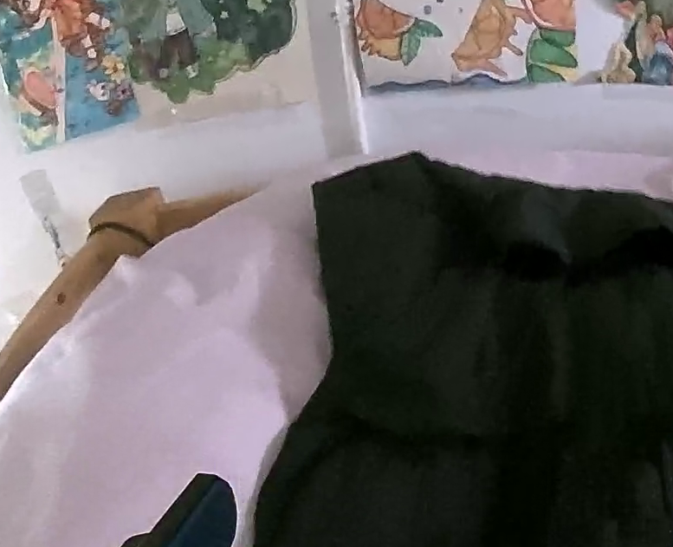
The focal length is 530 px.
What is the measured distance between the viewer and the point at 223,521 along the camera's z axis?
3.98 inches

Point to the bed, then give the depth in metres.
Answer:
[123, 366], 0.369 metres

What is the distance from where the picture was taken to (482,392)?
0.323m

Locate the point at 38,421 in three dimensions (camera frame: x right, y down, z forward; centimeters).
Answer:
(-22.2, 9.7, 33.2)

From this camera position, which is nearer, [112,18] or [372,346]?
[372,346]

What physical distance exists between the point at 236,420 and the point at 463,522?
6.15 inches

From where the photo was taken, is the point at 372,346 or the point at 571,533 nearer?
the point at 571,533

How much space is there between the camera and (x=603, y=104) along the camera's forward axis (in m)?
0.581

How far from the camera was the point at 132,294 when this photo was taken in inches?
17.74

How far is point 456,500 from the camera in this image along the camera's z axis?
0.266 metres

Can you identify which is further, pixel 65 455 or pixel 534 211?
pixel 534 211

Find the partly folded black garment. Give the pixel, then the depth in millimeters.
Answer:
[537,435], 298 millimeters

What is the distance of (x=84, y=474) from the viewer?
0.286 metres

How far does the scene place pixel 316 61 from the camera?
61.5 cm

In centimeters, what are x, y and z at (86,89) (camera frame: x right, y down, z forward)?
(-36.9, -26.3, 67.2)

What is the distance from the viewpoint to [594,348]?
31.5 centimetres

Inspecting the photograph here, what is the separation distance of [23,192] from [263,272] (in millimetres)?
605

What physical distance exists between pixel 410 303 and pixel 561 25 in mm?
411

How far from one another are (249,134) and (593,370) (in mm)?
529
